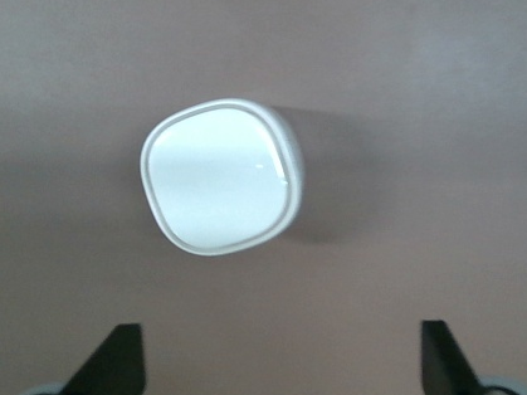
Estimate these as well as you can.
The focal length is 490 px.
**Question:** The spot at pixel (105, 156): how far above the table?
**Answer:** About 0.0 cm

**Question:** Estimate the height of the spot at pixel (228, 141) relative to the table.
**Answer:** About 12.4 cm

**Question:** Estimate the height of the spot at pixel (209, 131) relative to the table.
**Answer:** About 12.1 cm

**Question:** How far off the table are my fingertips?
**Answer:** About 38.2 cm

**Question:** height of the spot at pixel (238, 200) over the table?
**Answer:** About 12.4 cm

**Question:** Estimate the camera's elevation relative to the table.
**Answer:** About 52.8 cm

